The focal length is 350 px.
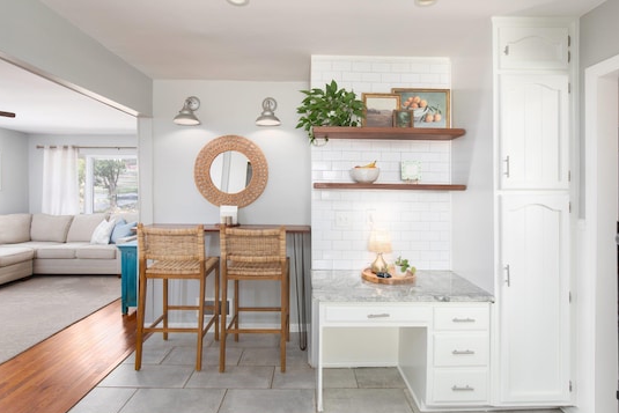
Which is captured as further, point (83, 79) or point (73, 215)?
point (73, 215)

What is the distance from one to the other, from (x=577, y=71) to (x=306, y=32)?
170 cm

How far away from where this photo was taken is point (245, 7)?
78.2 inches

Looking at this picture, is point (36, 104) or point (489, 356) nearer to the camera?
point (489, 356)

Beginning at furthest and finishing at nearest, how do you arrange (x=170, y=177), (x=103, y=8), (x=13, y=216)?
(x=13, y=216), (x=170, y=177), (x=103, y=8)

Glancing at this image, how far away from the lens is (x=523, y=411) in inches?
89.8

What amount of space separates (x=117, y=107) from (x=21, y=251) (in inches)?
141

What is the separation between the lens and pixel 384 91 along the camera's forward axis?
276 centimetres

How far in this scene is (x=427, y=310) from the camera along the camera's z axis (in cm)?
218

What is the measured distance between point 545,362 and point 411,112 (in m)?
1.84

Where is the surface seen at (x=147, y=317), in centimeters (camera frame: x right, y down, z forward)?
(-159, 108, 354)

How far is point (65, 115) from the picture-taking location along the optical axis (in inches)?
195

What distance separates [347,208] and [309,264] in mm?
904

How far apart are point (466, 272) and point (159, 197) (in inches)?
112

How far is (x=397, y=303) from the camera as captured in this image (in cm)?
218

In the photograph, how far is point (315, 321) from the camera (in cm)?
256

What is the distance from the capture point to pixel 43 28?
199 cm

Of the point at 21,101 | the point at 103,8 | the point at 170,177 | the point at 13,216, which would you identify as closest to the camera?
the point at 103,8

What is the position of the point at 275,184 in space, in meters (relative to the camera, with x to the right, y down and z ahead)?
(-0.33, -0.22, 3.51)

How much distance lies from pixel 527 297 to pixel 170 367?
2.57 m

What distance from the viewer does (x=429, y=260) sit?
281 cm

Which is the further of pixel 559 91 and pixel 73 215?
pixel 73 215

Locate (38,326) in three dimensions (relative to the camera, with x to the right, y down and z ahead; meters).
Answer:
(-2.65, 1.17, 3.55)
